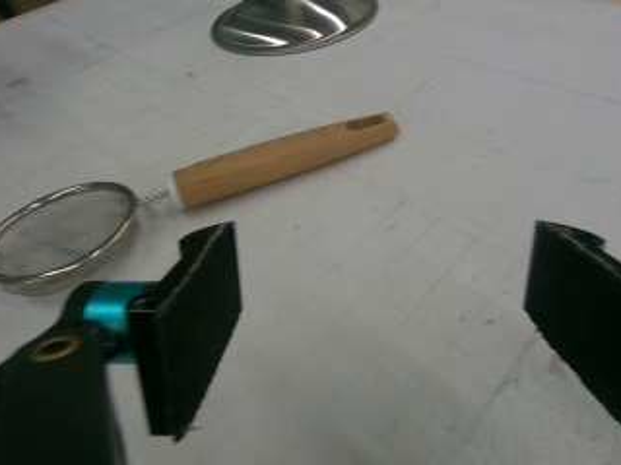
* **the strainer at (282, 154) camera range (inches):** 8.3
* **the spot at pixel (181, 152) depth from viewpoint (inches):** 10.1
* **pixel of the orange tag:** Not visible
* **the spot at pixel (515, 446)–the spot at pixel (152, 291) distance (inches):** 4.4
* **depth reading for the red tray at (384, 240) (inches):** Red tray not visible
